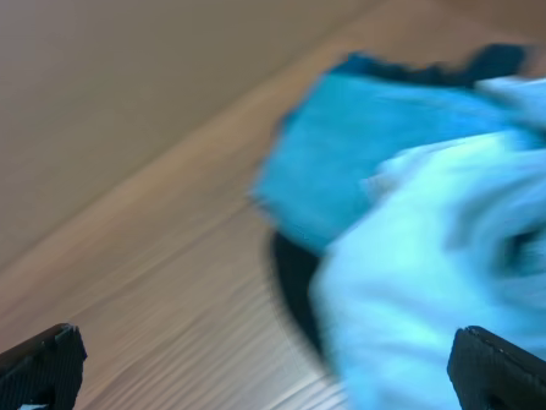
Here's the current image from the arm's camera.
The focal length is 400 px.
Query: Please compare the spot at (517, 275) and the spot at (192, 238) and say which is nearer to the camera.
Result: spot at (517, 275)
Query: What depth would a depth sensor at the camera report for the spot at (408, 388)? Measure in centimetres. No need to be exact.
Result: 30
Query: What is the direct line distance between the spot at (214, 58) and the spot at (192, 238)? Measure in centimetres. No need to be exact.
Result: 24
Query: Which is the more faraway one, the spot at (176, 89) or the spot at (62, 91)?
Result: spot at (176, 89)
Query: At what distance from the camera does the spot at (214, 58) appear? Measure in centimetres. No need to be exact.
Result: 53
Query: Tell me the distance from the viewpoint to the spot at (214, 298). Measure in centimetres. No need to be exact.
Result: 43
